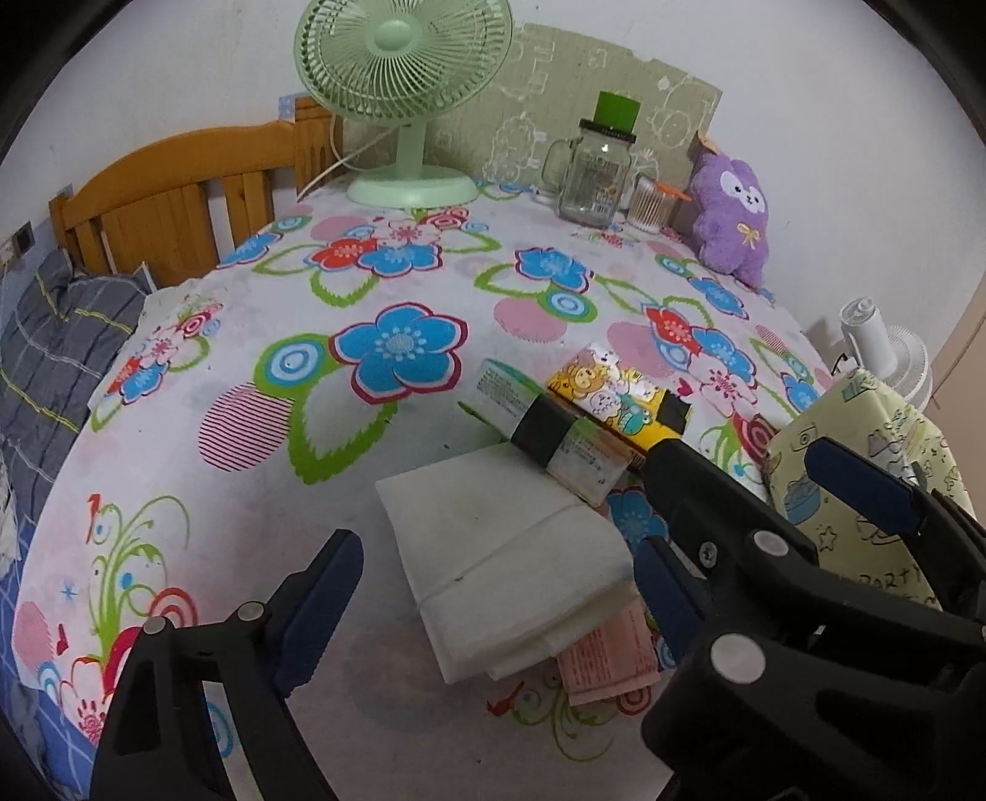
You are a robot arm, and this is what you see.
**Using a depth slice that isolates whichever of the yellow cartoon tissue pack located at (617, 395) and the pink packet located at (607, 669) is nearer, would the slice exclude the pink packet located at (607, 669)?**
no

**Adding atmospheric haze in post, where far objects fade toward gray, which of the yellow cartoon tissue pack located at (617, 395) or the pink packet located at (607, 669) would fade more toward gray?**
the yellow cartoon tissue pack

